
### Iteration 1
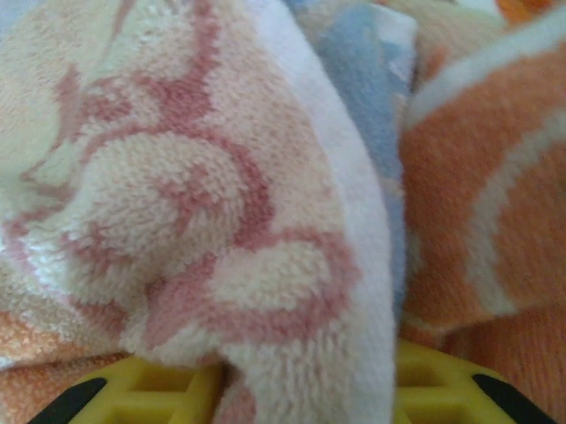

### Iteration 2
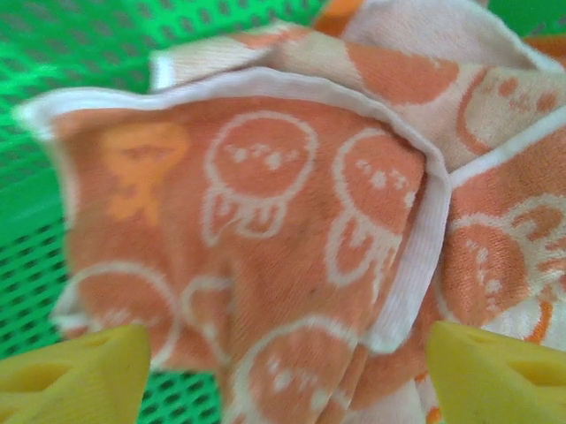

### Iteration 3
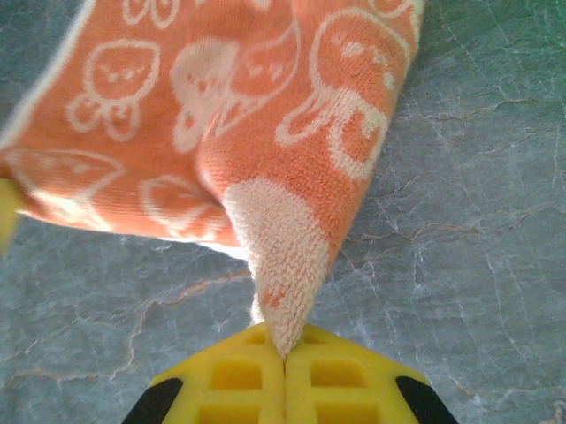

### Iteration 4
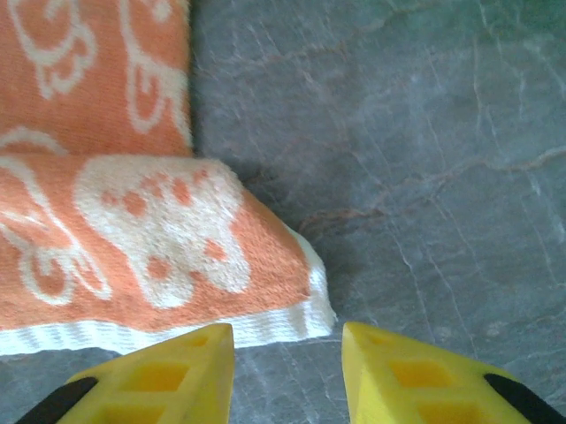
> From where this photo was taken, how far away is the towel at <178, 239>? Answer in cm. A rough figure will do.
About 12 cm
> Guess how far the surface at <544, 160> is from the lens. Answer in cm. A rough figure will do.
About 10 cm
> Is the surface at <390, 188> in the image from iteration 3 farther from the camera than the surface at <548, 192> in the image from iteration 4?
Yes
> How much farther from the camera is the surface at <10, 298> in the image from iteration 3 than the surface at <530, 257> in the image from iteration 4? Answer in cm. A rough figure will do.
13 cm
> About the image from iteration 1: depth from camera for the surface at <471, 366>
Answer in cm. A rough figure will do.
About 7 cm
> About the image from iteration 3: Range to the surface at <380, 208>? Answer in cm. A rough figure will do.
About 17 cm
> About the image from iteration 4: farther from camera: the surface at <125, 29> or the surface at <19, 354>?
The surface at <19, 354>
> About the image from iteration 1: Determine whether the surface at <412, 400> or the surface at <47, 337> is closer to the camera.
The surface at <412, 400>
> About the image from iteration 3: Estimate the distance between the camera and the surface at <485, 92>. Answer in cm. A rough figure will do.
About 16 cm
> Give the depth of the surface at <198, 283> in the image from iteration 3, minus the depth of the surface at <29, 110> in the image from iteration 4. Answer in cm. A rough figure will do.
6 cm
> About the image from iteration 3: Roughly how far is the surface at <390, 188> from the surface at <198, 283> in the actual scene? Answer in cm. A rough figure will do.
About 12 cm
